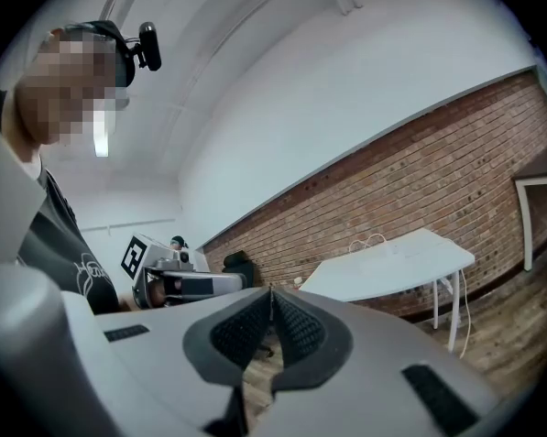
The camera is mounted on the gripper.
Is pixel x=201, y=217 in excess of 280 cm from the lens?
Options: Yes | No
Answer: No
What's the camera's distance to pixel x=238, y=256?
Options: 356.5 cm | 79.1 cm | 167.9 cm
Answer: 167.9 cm
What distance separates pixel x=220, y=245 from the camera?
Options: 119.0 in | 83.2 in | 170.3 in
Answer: 83.2 in
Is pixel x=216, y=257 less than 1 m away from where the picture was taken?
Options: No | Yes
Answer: No
